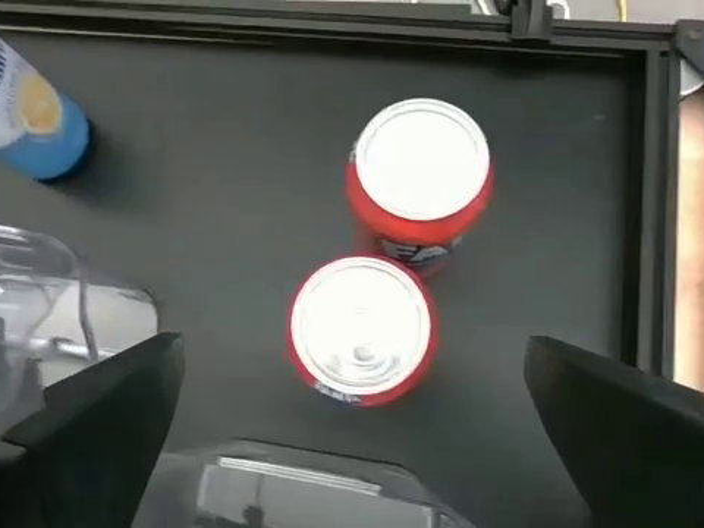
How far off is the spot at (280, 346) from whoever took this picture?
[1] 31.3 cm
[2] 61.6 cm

[1] 31.3 cm

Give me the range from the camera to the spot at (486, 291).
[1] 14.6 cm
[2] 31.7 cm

[2] 31.7 cm

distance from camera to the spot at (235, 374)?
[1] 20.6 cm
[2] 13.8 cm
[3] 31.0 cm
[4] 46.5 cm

[3] 31.0 cm

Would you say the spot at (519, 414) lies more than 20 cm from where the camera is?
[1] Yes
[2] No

[1] Yes

